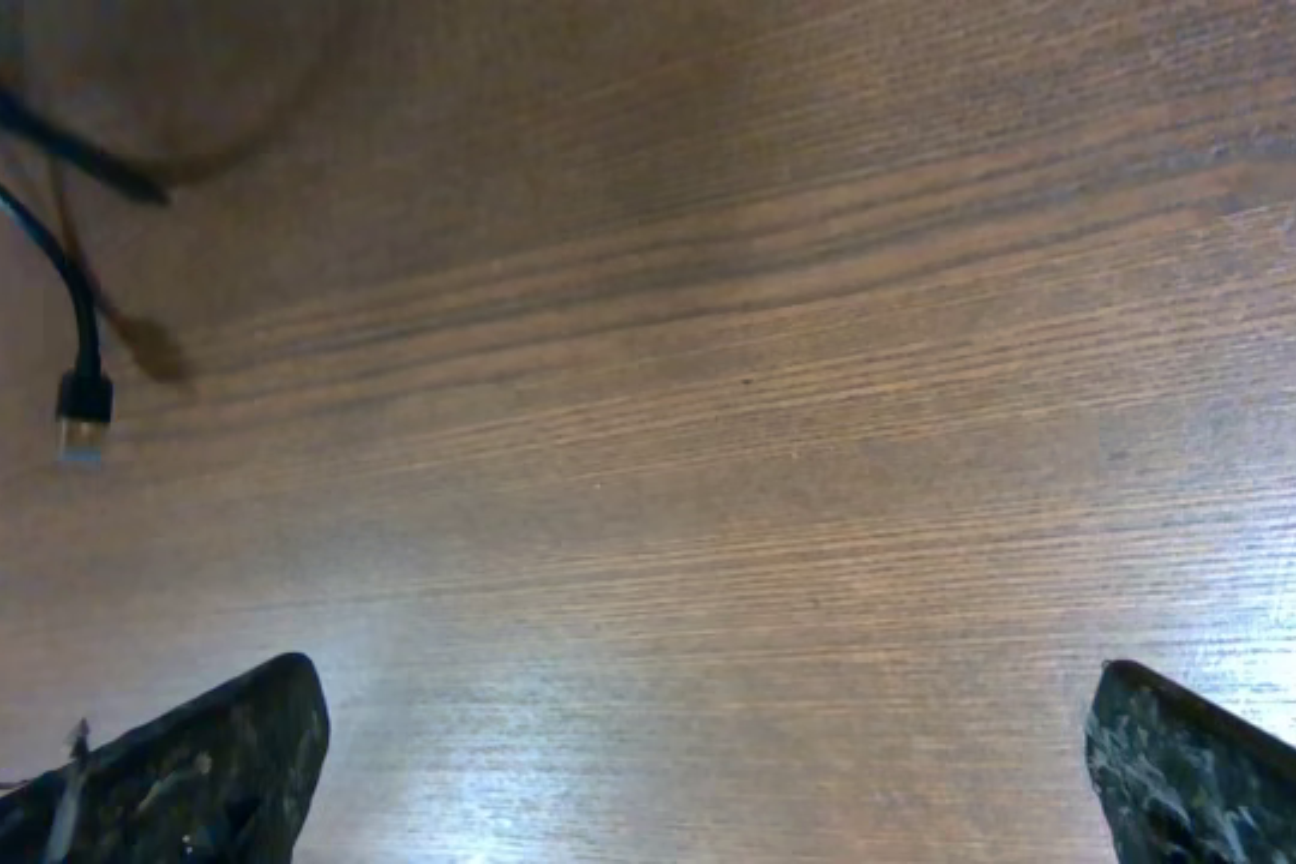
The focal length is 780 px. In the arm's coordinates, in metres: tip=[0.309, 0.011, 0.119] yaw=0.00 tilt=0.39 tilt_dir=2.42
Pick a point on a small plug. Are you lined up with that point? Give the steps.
Small plug: at (82, 411)
Where the gripper would land: (847, 476)
Gap right in the image ≈ -0.296 m
Gap up in the image ≈ 0.004 m
Image right, in the arm's axes = (cos(yaw), sin(yaw)) = (cos(0.00), sin(0.00)) = (1.000, 0.000)
Image up, in the arm's axes = (-sin(yaw), cos(yaw)) = (0.000, 1.000)
Move = gap right × image right + gap up × image up = -0.296 × (1.000, 0.000) + 0.004 × (0.000, 1.000) = (-0.296, 0.004) m
Goal = tip + move = (0.309, 0.011) + (-0.296, 0.004) = (0.013, 0.015) m
Length of the move = √((-0.296)² + 0.004²) = 0.296 m
Lined up (within 0.02 m)? 0.296 ≥ 0.02, so no
